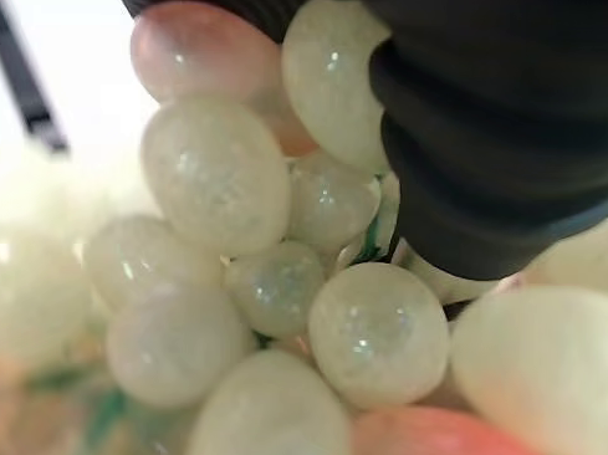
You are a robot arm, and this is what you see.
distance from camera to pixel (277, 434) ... 7 centimetres
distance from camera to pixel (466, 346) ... 8 centimetres
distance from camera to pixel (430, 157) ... 6 centimetres
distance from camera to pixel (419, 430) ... 7 centimetres
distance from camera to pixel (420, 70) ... 6 centimetres
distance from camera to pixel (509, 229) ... 6 centimetres
